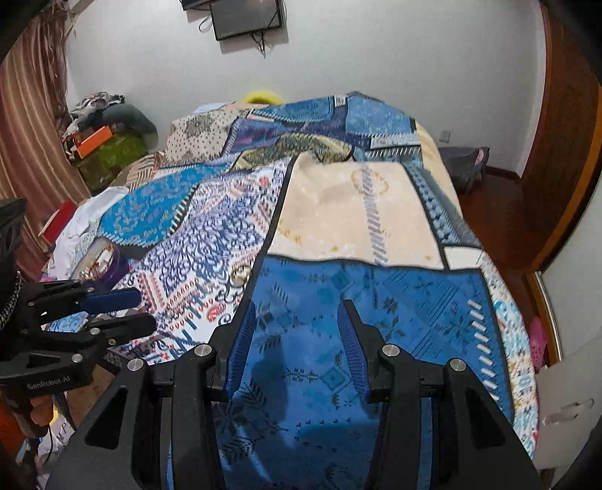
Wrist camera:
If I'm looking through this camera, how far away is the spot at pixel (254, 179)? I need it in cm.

26.8

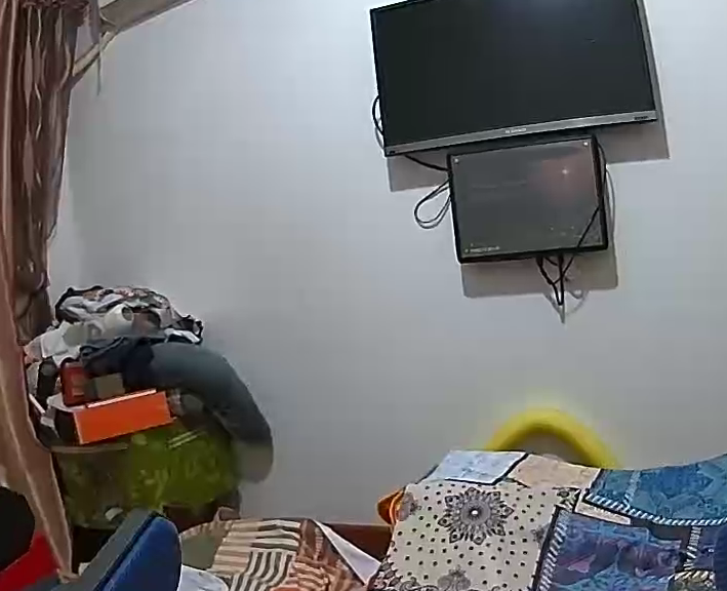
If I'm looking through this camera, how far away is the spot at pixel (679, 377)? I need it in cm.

150.1

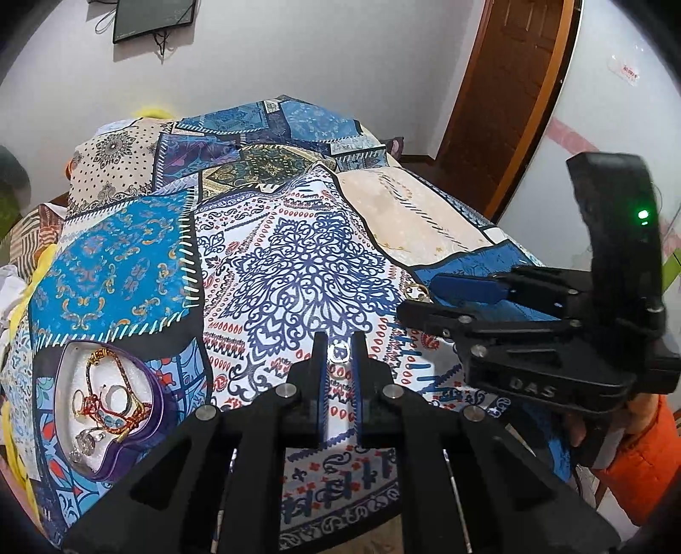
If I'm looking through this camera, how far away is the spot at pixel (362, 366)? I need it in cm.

9.5

